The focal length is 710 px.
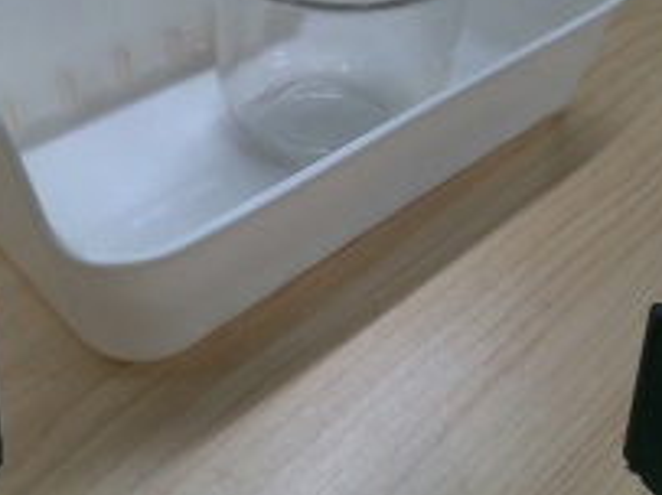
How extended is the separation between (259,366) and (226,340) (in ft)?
0.043

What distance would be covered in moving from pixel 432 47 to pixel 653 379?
0.150m

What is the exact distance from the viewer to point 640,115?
29.8cm

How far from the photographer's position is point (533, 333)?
8.35 inches

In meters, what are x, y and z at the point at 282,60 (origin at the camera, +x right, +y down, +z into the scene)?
(-0.015, -0.055, 0.212)

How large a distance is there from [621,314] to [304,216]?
102 millimetres

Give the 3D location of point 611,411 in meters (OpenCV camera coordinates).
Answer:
(0.073, 0.044, 0.194)

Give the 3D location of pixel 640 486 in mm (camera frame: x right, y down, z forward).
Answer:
(75, 59, 179)

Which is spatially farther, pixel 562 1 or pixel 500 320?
pixel 562 1

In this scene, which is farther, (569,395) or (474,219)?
(474,219)

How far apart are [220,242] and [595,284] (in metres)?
0.125

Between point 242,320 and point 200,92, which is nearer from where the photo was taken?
point 242,320

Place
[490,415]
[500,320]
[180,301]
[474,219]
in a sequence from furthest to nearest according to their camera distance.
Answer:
[474,219] > [500,320] > [490,415] > [180,301]

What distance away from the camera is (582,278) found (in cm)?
22.9

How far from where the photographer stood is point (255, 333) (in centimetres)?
20.5

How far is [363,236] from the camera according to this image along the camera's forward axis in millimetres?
237

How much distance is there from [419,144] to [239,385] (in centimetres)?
8.5

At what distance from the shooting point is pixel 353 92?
220mm

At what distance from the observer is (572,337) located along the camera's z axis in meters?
0.212

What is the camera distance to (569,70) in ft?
0.844

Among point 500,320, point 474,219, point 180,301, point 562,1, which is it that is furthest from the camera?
point 562,1

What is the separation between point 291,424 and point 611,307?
104mm

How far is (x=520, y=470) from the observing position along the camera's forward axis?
0.180m
